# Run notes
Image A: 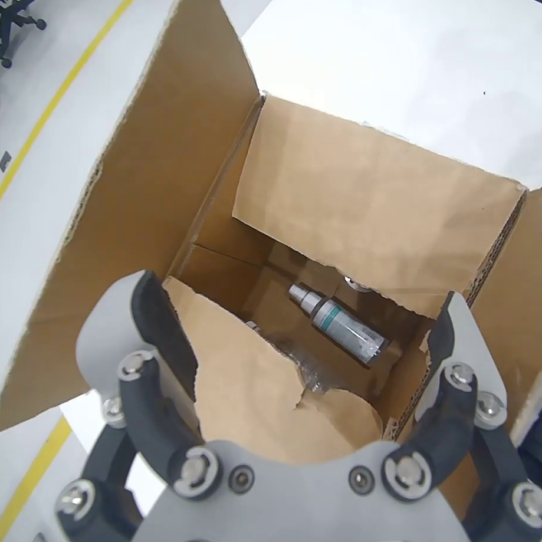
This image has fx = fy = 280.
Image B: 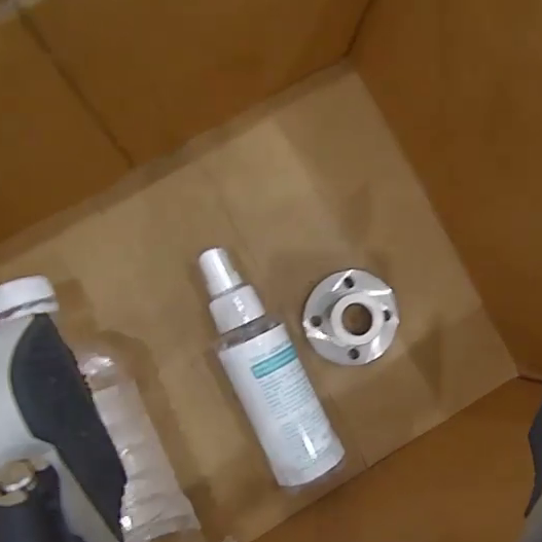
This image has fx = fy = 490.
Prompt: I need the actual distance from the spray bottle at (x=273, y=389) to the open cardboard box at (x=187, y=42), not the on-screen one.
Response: Approximately 157 mm.

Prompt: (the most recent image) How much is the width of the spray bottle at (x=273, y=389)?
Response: I'd say 38 mm.

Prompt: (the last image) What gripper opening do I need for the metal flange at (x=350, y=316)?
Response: Just about 56 mm.

